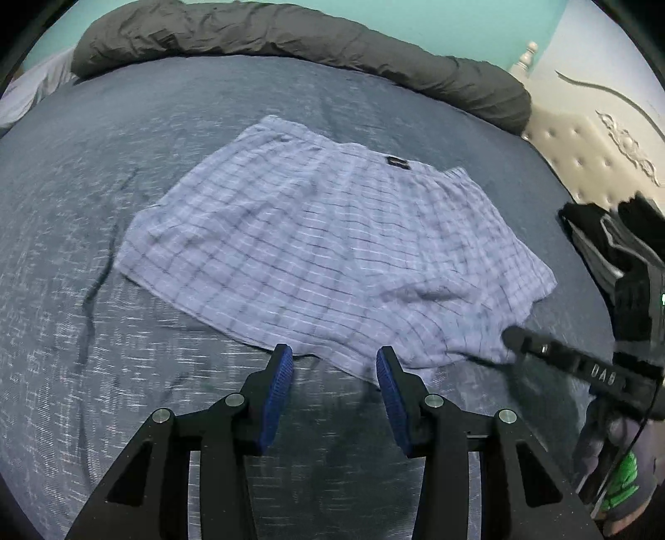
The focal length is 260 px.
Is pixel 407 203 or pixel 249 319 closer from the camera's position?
pixel 249 319

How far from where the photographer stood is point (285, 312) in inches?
6.20

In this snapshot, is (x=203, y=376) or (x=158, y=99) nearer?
(x=203, y=376)

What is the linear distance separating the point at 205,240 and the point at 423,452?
177 millimetres

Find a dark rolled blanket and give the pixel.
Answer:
(290, 37)

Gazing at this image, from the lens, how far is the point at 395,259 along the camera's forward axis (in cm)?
20.5

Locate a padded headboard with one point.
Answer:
(582,153)

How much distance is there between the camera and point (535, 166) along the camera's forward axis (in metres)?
0.66

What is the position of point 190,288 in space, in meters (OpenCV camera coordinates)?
(-0.091, 0.005, 0.145)

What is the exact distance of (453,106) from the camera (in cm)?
68.3

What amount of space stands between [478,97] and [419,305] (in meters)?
0.94

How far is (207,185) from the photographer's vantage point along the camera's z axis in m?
0.19

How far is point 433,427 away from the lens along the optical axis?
0.213 feet

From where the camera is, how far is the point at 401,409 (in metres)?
0.08

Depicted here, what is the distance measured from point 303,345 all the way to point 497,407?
16.8cm

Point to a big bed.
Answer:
(104,175)

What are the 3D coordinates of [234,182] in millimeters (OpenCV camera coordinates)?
(-86, -86, 199)

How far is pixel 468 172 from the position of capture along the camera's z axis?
372mm

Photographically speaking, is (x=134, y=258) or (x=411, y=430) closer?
(x=411, y=430)

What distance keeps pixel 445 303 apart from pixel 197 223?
206 millimetres
